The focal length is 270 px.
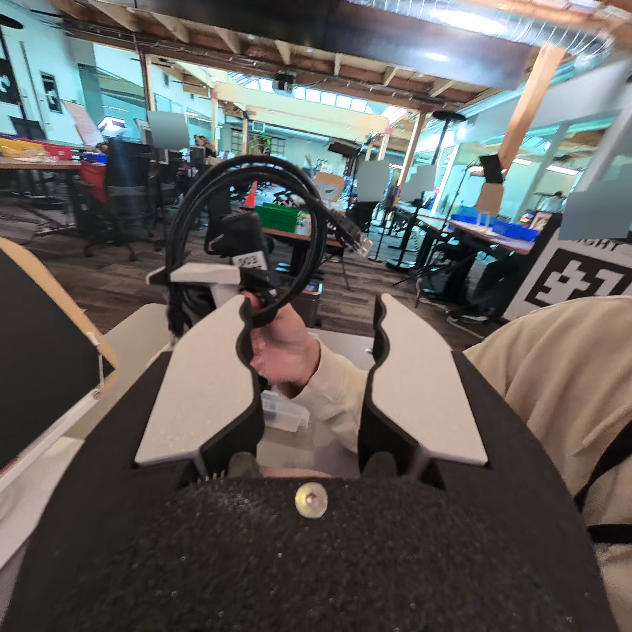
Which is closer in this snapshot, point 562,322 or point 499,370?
point 562,322

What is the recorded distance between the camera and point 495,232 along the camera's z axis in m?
2.416

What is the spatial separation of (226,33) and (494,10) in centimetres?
454.8

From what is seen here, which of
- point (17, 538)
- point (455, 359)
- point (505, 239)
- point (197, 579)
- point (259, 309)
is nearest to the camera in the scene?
point (197, 579)

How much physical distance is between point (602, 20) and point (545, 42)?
1.576ft

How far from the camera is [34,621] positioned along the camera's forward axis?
0.129 feet

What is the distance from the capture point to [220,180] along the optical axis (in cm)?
18.4

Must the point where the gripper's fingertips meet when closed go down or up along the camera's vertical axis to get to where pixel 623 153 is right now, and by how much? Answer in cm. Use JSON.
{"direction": "up", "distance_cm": 206.3}

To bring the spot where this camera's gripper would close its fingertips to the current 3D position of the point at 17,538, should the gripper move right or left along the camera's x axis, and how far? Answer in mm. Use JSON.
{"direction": "left", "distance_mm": 351}

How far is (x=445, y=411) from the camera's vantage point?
2.73 inches

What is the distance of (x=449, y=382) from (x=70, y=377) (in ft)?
1.427

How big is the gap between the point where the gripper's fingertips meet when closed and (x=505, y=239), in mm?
2561

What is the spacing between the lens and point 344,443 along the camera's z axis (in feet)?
1.351

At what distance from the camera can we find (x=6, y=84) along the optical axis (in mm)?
4107

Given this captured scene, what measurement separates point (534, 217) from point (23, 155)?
186.97 inches

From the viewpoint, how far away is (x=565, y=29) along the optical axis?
2.632 metres

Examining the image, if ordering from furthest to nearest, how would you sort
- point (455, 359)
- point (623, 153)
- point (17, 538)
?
1. point (623, 153)
2. point (17, 538)
3. point (455, 359)

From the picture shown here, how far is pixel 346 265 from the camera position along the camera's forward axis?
374.4cm

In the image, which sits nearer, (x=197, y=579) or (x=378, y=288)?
(x=197, y=579)

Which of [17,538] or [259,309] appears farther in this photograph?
[17,538]

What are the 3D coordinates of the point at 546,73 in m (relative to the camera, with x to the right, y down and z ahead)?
(2.667, -2.804, 3.062)

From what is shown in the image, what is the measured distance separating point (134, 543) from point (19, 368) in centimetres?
38.7

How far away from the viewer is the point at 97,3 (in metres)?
4.253

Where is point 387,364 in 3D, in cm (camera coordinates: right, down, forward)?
(2.3, 1.5, 8.4)

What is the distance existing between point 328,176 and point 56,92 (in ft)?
20.255

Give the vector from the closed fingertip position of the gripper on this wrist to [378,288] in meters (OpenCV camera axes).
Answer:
(0.755, -0.317, 3.044)

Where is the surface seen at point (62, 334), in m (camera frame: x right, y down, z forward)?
(-0.324, 0.024, 0.338)
